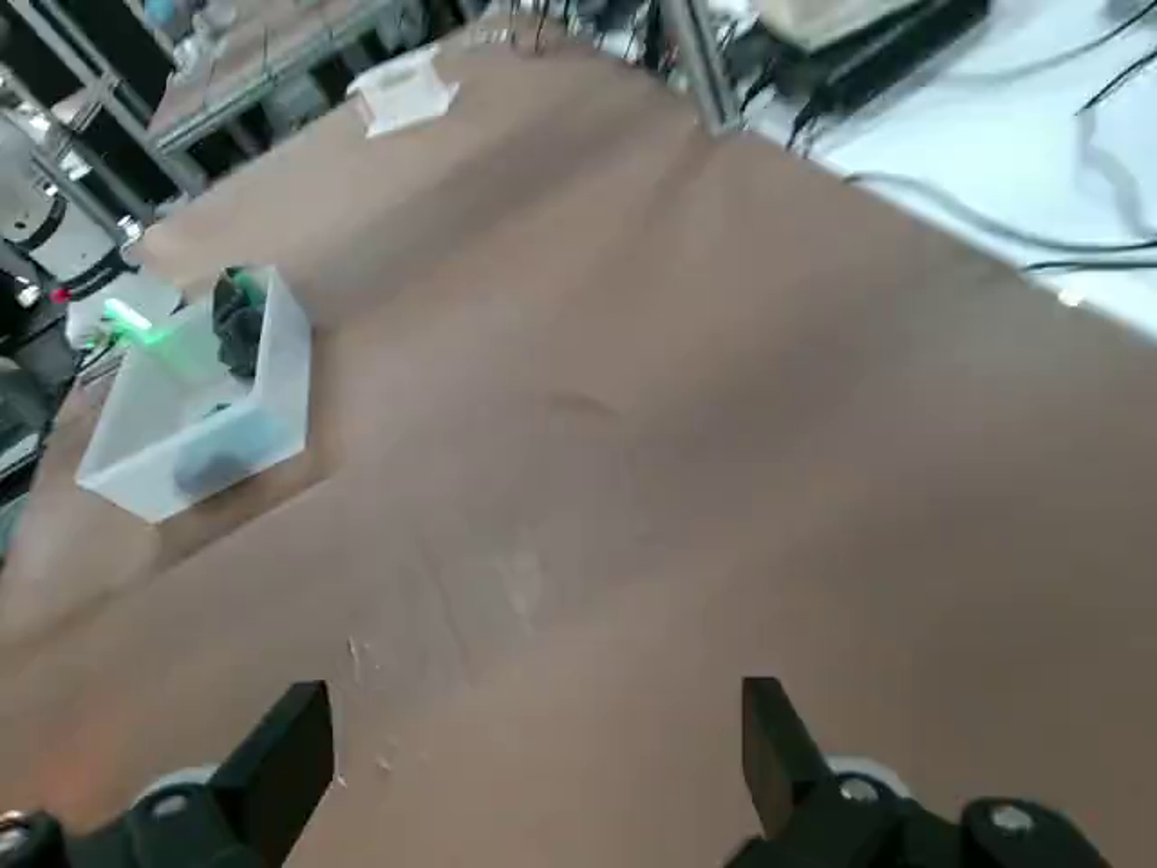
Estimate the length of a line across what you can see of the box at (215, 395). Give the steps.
Physical size ≈ 32.7 cm
Edge pixels: (76, 479), (310, 339)
Apparent size = √((310 - 76)² + (479 - 339)²) = 273 px
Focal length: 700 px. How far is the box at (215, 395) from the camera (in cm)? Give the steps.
Depth = focal length · physical size / apparent size = 700 · 32.7 / 273 = 83.8 cm
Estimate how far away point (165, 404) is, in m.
0.98
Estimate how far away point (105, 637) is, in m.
0.77
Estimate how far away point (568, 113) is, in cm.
115.0
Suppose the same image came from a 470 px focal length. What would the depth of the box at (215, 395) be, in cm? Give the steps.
Depth = focal length · physical size / apparent size = 470 · 32.7 / 273 = 56.3 cm
